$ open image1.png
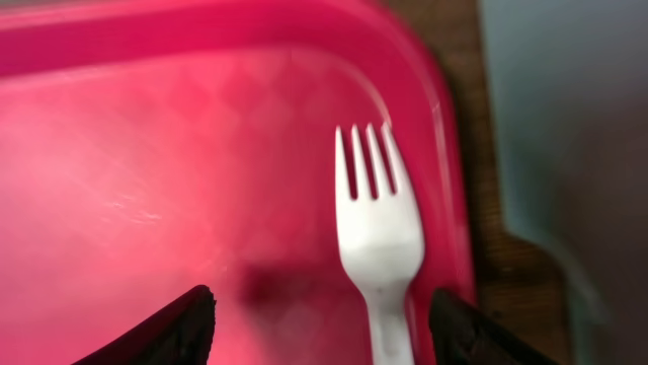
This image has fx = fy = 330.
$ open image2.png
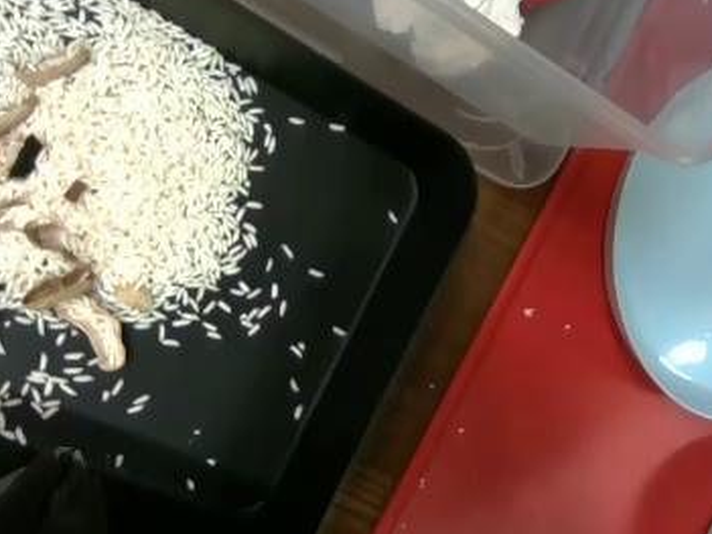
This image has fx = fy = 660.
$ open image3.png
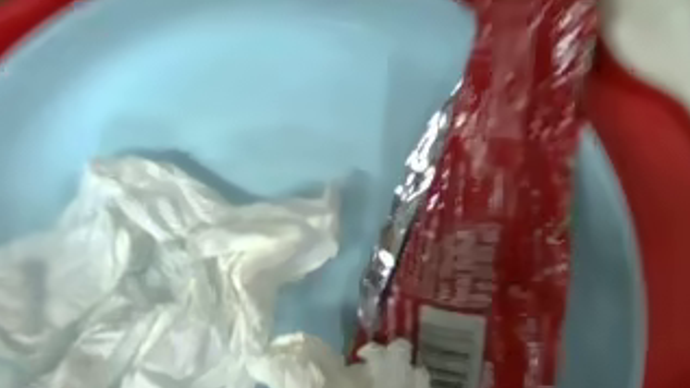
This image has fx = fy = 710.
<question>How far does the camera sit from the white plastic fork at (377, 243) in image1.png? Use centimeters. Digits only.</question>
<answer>10.1</answer>
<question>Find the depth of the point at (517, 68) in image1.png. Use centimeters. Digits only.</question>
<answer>11.0</answer>
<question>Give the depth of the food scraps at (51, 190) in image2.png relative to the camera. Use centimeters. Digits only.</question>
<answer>24.6</answer>
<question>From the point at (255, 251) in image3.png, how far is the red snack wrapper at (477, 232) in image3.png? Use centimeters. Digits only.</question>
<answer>6.0</answer>
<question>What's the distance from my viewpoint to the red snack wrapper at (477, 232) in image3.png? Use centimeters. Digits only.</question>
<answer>16.9</answer>
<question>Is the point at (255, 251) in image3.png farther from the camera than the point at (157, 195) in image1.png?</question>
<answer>Yes</answer>
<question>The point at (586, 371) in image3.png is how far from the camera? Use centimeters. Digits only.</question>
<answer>18.3</answer>
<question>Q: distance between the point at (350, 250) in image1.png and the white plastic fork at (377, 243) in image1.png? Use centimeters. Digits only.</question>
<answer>0.8</answer>
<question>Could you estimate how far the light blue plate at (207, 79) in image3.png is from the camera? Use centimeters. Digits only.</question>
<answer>19.4</answer>
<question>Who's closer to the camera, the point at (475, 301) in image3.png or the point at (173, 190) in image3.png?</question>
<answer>point at (475, 301) in image3.png</answer>
